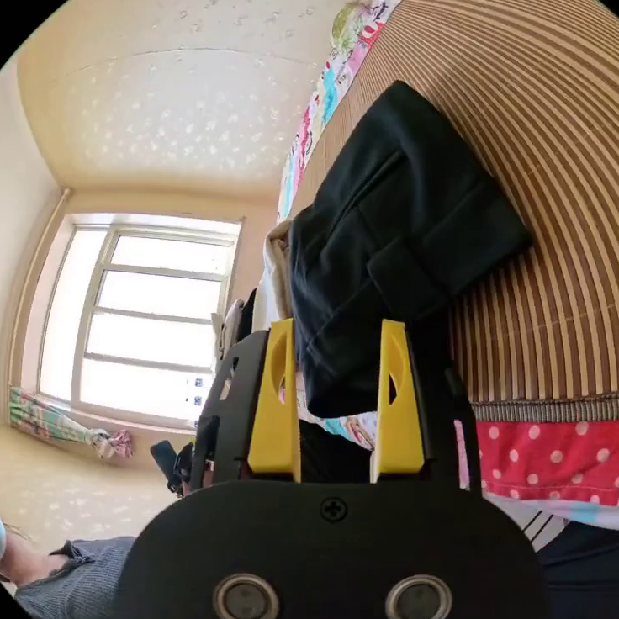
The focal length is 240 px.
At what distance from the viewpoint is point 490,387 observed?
0.118 metres

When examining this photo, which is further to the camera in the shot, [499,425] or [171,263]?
[171,263]

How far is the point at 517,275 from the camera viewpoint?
112 millimetres

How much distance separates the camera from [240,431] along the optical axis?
6.6cm

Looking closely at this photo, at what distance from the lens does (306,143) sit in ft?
3.137

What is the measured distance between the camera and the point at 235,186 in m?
1.895

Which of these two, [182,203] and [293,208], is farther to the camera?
[182,203]

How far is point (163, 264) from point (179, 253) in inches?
7.12

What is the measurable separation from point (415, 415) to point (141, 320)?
228.4 centimetres

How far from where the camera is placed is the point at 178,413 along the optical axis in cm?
162.8

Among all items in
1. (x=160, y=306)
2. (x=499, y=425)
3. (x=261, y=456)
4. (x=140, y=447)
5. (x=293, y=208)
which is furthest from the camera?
(x=160, y=306)

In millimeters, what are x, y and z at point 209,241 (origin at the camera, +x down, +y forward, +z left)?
(-640, 2083, 939)

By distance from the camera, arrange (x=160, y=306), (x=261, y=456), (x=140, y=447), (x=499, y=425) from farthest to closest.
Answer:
(x=160, y=306), (x=140, y=447), (x=499, y=425), (x=261, y=456)

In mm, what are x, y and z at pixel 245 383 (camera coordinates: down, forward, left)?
(27, 83, 24)

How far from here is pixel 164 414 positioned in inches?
63.03

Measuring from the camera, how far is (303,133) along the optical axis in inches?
43.39

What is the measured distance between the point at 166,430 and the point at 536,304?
6.846ft

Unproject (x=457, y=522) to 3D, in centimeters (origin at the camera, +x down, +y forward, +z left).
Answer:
(4.8, 3.3, -3.3)

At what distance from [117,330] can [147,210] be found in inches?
43.96

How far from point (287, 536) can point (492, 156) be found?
9.25 inches

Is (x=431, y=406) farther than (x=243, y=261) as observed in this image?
No

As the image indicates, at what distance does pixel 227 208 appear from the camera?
1994mm

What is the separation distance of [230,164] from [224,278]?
960 mm
